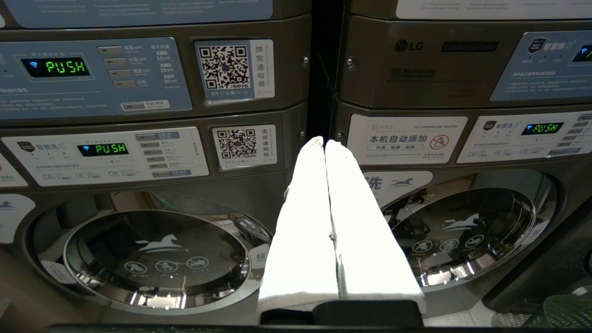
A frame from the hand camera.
If I poke the red prohibition sign on its left side, will it slide toward the centre of the photo? No.
Reading the photo left to right like a line of English text, do you come to the red prohibition sign before or after the photo's centre? After.
